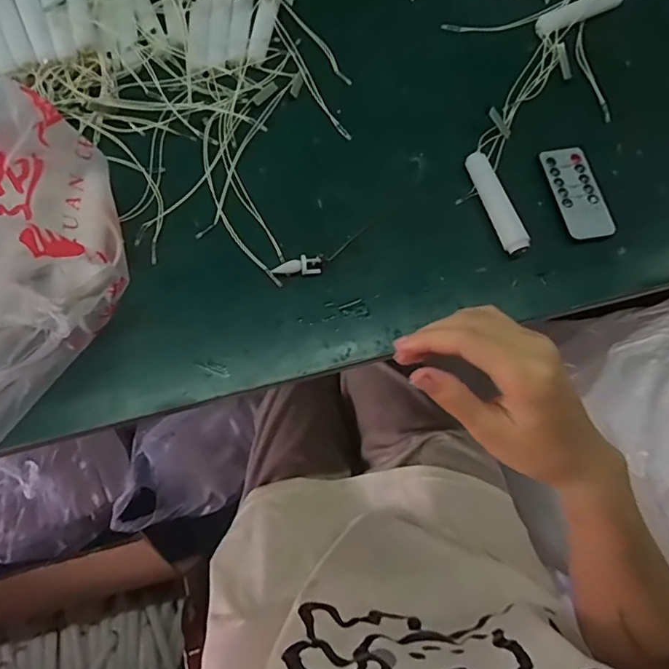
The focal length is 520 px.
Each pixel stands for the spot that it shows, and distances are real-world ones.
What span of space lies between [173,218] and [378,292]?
0.569 ft

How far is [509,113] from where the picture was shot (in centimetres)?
46.2

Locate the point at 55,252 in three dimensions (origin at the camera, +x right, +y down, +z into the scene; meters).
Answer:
(-0.164, -0.048, 0.287)

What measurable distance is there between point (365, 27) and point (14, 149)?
0.347 meters

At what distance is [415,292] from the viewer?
40.4cm

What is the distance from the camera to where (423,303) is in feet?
1.318

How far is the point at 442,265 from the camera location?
0.413 m

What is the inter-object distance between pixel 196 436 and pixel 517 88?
0.816m

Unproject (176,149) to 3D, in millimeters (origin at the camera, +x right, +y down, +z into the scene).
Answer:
(-135, -158, 419)

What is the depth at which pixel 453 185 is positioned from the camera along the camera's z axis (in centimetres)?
43.2

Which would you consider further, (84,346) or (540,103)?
(540,103)

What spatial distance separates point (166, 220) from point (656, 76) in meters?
0.463

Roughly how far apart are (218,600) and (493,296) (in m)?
0.393

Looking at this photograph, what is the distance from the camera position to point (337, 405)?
711mm

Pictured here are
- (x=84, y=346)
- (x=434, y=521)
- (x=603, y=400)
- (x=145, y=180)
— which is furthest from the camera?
(x=434, y=521)

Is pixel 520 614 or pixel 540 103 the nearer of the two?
pixel 520 614

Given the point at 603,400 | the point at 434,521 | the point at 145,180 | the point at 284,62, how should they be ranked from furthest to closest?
the point at 434,521 > the point at 603,400 > the point at 284,62 > the point at 145,180

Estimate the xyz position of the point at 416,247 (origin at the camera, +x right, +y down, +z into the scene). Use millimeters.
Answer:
(65, -71, 417)

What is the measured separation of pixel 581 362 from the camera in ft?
1.841

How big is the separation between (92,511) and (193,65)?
83.9 centimetres

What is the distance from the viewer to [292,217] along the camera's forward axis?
1.350 feet

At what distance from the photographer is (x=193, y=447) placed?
3.298ft

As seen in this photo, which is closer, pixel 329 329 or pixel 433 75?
pixel 329 329
